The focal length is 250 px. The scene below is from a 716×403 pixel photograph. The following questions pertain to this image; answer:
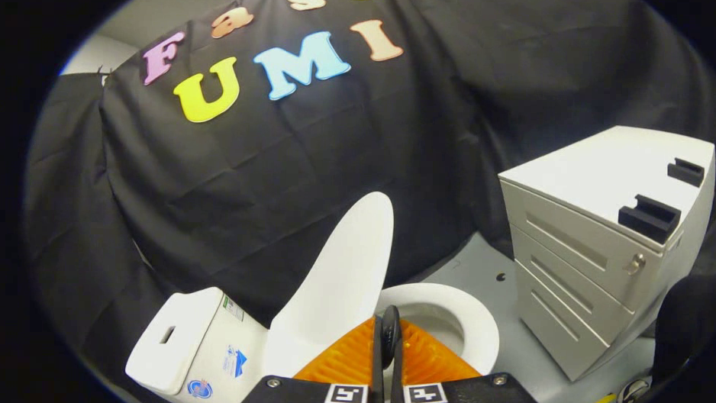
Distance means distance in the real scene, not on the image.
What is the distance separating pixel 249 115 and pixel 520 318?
127.2 centimetres

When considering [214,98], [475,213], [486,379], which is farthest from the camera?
[475,213]

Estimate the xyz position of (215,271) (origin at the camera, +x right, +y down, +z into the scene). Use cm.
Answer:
(-62.6, 32.8, 91.8)

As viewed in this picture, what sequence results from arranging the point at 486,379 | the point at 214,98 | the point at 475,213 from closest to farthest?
1. the point at 486,379
2. the point at 214,98
3. the point at 475,213

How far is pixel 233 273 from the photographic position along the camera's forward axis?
3.086 feet

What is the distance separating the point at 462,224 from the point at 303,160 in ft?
2.654

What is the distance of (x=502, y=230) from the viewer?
112.3 centimetres

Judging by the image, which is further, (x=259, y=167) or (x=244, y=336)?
(x=259, y=167)

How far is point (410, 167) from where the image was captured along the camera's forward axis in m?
1.018

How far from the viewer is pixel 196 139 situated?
0.853 meters

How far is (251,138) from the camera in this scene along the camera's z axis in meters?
0.897

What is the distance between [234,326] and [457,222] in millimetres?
1043

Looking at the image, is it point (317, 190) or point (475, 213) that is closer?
point (317, 190)

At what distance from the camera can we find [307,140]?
0.924 metres

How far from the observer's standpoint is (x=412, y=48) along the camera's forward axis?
92.0 centimetres

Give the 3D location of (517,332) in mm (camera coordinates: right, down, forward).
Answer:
(458, 443, 527)

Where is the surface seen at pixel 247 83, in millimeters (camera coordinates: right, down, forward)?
(-475, -560, 862)

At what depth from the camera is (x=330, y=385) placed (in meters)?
0.065

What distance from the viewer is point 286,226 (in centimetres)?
95.8

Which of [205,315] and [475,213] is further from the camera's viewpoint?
[475,213]

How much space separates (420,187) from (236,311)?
876 millimetres

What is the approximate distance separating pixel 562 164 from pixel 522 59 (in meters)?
0.604

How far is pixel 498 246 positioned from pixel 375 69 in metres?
1.029
